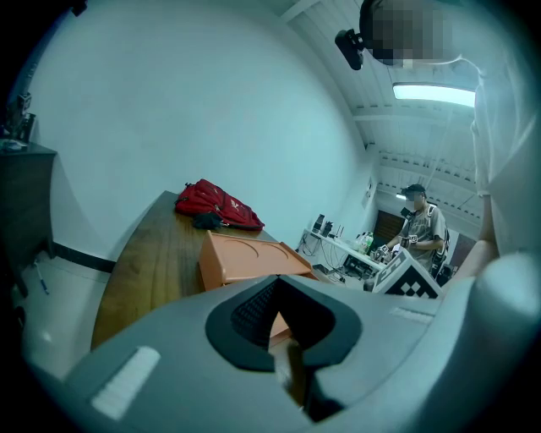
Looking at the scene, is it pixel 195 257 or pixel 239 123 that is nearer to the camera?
pixel 195 257

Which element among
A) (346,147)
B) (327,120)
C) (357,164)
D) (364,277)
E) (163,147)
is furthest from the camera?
(364,277)

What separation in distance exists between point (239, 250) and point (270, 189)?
0.929 meters

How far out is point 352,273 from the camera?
8.877ft

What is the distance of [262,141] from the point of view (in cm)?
93.4

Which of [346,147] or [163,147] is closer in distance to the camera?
[163,147]

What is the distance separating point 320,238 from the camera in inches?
59.35

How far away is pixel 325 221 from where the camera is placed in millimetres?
1917

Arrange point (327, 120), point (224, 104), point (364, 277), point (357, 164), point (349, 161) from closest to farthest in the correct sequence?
point (224, 104), point (327, 120), point (349, 161), point (357, 164), point (364, 277)

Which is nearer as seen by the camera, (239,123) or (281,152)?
(239,123)

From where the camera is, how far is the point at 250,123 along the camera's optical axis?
82.6cm

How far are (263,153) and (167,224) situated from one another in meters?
0.872

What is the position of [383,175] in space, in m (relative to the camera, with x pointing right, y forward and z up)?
(3.267, 2.971, 1.191)

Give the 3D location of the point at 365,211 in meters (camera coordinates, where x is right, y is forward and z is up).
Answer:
(2.139, 2.553, 0.110)

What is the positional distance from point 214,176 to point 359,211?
103.39 inches

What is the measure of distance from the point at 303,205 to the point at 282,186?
1.339 ft

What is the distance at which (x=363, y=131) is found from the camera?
6.234 ft

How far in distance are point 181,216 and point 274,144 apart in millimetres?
910

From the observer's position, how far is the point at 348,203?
2233 millimetres

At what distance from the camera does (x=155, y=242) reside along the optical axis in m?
0.241

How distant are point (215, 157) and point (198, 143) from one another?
0.481 ft

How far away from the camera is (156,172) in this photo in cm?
60.2

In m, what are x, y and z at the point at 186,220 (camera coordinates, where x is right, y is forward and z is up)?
(-0.336, 0.443, -0.018)
